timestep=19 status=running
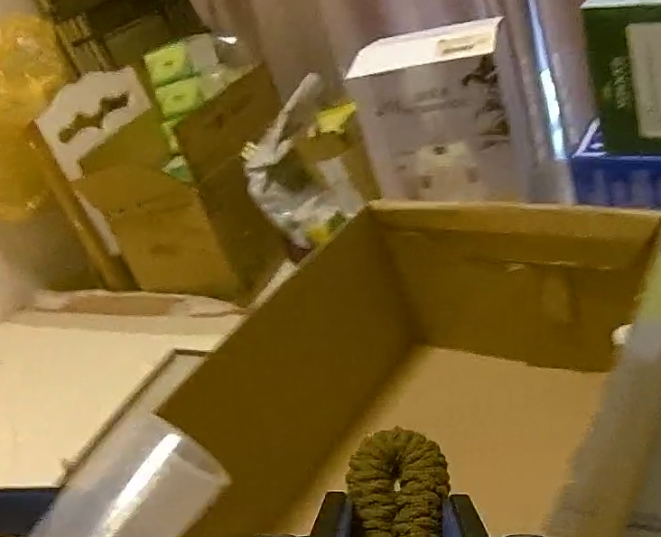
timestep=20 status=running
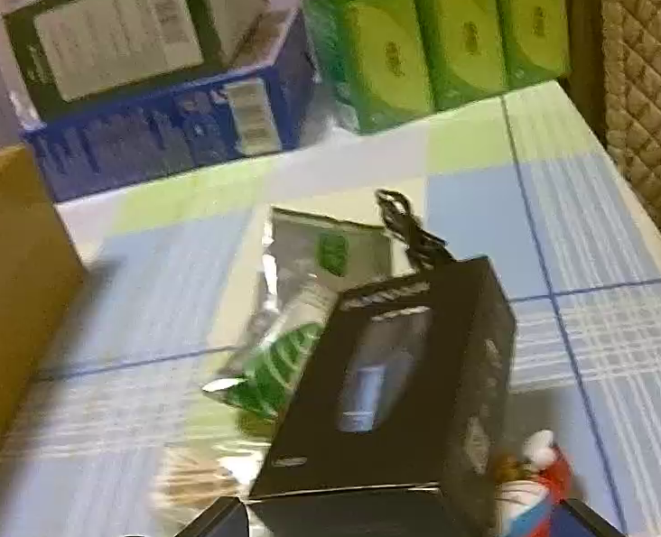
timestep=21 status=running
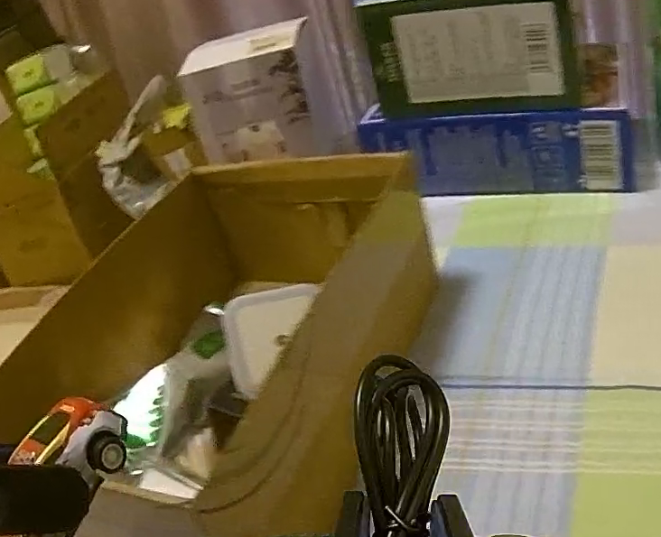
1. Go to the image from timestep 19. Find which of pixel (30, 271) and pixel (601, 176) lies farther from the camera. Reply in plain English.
I'd go with pixel (30, 271).
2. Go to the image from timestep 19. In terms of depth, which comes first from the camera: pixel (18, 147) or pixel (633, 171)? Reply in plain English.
Pixel (633, 171), it seems.
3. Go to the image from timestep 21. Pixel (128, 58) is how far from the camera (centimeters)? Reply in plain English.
Pixel (128, 58) sits about 194 centimeters away.
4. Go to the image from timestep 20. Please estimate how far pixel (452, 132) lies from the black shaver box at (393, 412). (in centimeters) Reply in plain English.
Somewhere around 43 centimeters.
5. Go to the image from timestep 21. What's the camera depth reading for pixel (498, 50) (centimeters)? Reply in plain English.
Close to 60 centimeters.
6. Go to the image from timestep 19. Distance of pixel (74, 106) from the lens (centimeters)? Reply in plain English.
Around 147 centimeters.
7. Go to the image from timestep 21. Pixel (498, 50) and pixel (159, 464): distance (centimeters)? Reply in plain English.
It's about 46 centimeters.
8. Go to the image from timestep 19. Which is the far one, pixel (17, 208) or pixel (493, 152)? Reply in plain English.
That's pixel (17, 208).
